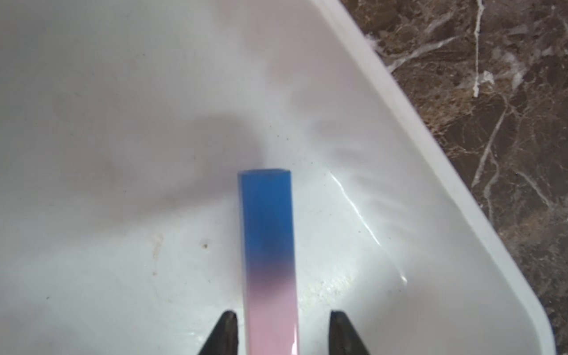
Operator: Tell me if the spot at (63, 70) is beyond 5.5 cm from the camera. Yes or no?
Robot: Yes
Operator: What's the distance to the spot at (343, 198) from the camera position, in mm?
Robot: Seen from the camera, the spot at (343, 198) lies at a depth of 152 mm.
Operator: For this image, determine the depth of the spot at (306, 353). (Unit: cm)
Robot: The spot at (306, 353) is at a depth of 16.3 cm.
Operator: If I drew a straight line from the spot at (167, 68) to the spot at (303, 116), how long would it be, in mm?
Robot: As the crow flies, the spot at (167, 68) to the spot at (303, 116) is 63 mm.
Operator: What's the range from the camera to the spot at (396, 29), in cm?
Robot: Relative to the camera, the spot at (396, 29) sits at a depth of 14.4 cm.
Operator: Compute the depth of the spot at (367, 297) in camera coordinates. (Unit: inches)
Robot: The depth of the spot at (367, 297) is 6.5 in.
